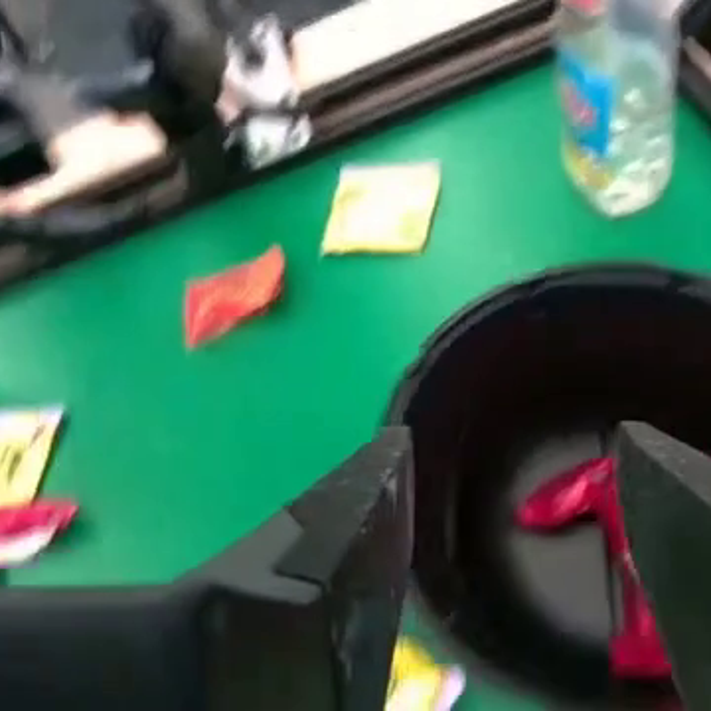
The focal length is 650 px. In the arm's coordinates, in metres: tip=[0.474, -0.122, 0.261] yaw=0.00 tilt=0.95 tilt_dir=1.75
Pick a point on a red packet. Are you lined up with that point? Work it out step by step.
Red packet: pixel (571, 492)
Going straight down, the gripper lands at: (587, 654)
Error right in the picture: about 0.000 m
Error up in the picture: about 0.074 m
Picture right, in the arm's axes = (cos(yaw), sin(yaw)) = (cos(0.00), sin(0.00)) = (1.000, 0.000)
Picture up, in the arm's axes = (-sin(yaw), cos(yaw)) = (0.000, 1.000)
Move = error right * picture right + error up * picture up = 0.000 * (1.000, 0.000) + 0.074 * (0.000, 1.000) = (0.000, 0.074) m
New position = tip + move = (0.474, -0.122) + (0.000, 0.074) = (0.474, -0.048) m
Distance to move = sqrt(0.000^2 + 0.074^2) = 0.074 m
Lined up (within 0.02 m)? 0.074 >= 0.02, so no
